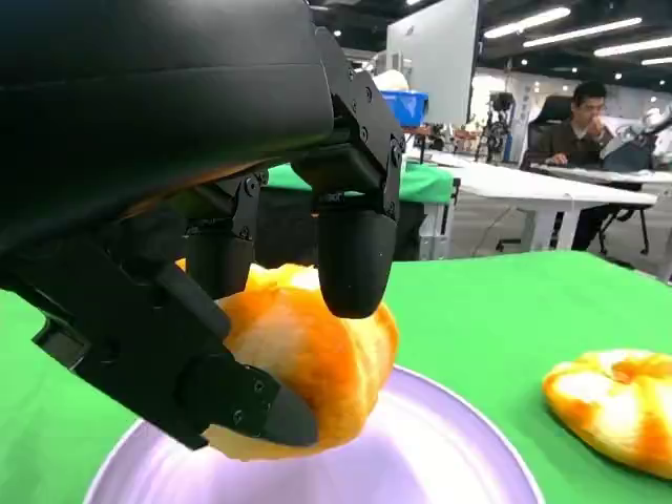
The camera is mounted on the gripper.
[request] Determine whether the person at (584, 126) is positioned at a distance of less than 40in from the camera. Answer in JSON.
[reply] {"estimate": false}
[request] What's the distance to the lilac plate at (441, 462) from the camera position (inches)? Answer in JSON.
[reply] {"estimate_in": 8.7}
